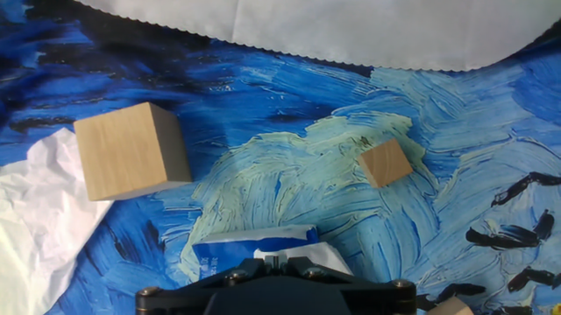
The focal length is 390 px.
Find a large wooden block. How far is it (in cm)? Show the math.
Location: (131, 145)
Edge pixels: (82, 163), (182, 139)
Size in the image = √((182 − 82)² + (163 − 139)²) = 103 px
Physical size ≈ 7.7 cm
Depth = focal length × physical size / size in the image = 390 × 7.7 / 103 = 29.2 cm
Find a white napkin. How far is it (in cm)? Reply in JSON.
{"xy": [51, 218], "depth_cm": 33.5}
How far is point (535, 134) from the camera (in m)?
0.326
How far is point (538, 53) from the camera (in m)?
0.332
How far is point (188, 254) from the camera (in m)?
0.334
